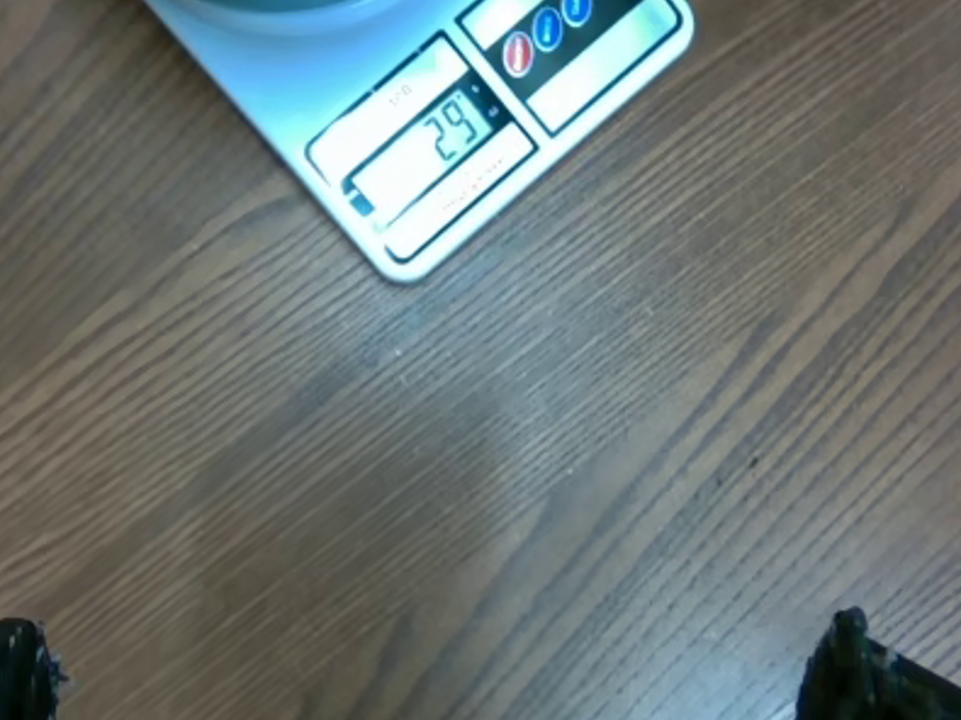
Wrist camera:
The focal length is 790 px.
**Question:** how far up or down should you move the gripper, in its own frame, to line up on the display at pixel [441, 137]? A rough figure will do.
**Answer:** up by 0.03 metres

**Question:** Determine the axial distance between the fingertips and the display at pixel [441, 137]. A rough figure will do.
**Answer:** 0.23 metres

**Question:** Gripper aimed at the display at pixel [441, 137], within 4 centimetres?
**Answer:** yes

